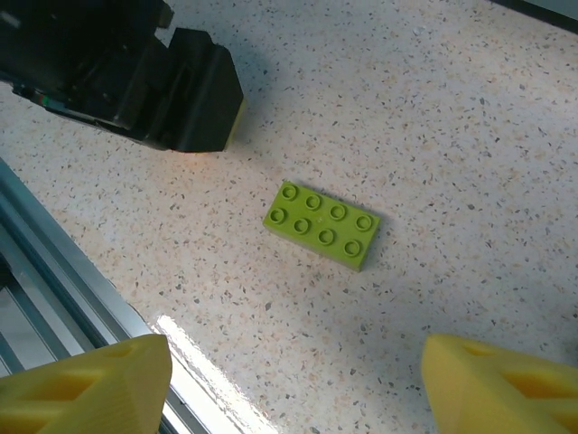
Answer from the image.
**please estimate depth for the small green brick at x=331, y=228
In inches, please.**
8.1

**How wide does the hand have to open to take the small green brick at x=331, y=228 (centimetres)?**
3.2

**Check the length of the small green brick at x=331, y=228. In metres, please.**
0.063

